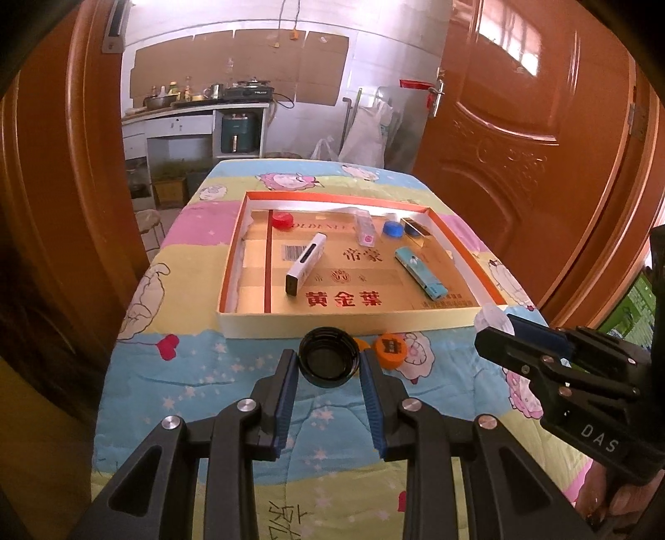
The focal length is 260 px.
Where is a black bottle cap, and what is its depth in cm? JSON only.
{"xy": [328, 360], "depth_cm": 12.6}
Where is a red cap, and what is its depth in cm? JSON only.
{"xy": [284, 219], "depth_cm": 32.1}
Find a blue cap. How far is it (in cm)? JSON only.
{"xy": [393, 229], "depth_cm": 35.2}
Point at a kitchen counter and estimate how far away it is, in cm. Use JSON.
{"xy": [195, 121], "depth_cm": 115.2}
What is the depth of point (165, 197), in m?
1.481
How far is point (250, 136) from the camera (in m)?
1.412
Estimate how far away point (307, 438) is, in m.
0.154
